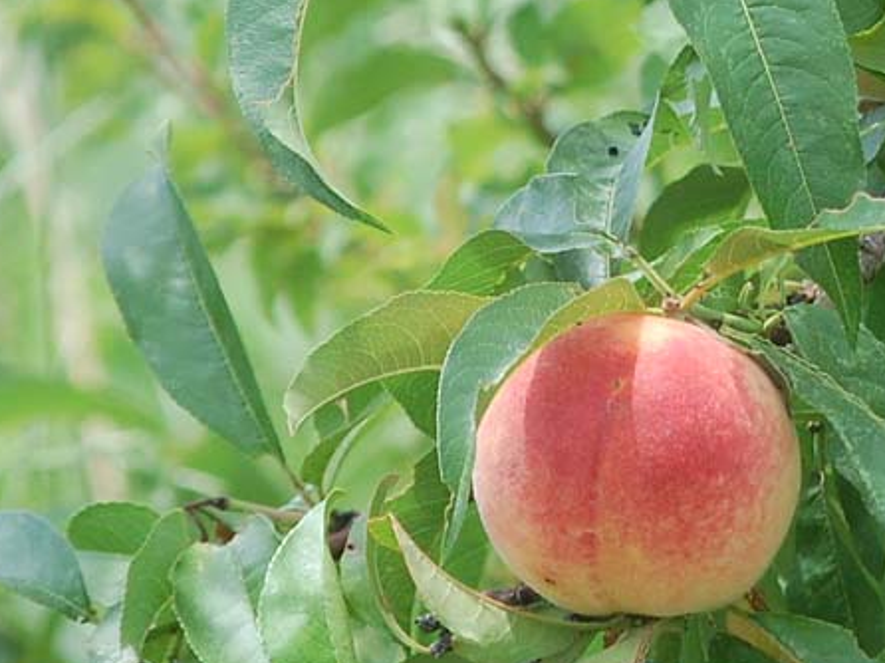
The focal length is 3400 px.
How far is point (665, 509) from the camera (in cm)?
70.5
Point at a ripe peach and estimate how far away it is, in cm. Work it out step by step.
Location: (637, 469)
Endpoints: (477, 465), (798, 469)
Size in the image = √((798 - 477)² + (469 - 465)²) = 321 px
True size ≈ 6.7 cm
Depth = focal length × true size / size in the image = 3400 × 6.7 / 321 = 71.0 cm
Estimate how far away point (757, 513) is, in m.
0.716
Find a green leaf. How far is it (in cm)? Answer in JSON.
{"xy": [753, 16], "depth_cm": 70.4}
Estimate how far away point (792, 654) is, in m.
0.742
